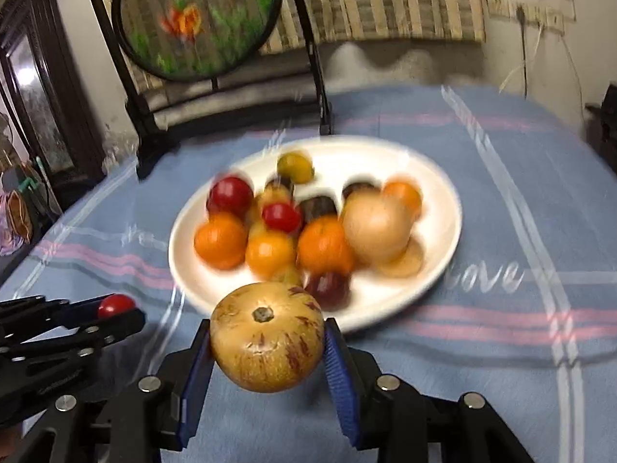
### Planning a pinch grasp: is the tan fruit at column 264, row 327 narrower than the 30 mm finger gap? True or false?
false

### How far does the white plate at column 340, row 158 sit from the tan fruit at column 264, row 327 (millimetres)? Number only.
272

